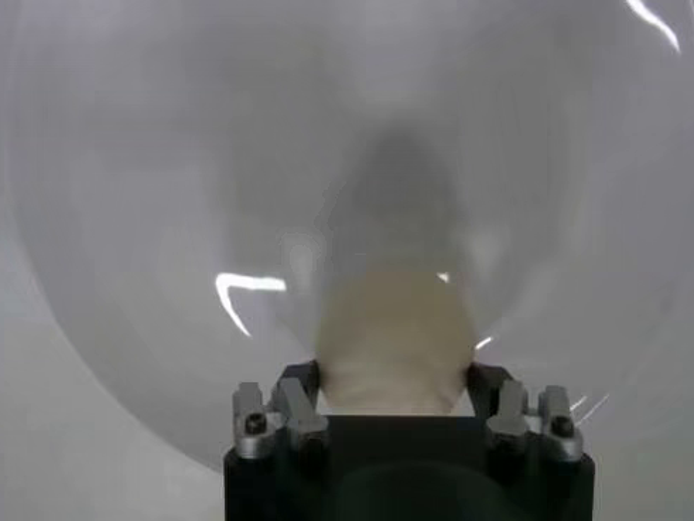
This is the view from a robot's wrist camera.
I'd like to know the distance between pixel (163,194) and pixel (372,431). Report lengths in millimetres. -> 152 mm
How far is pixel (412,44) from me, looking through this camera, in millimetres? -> 218 mm
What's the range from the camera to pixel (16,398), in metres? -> 0.252 m
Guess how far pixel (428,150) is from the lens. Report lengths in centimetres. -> 22.8 cm
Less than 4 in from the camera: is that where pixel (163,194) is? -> Nope
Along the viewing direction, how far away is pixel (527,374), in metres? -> 0.249 m
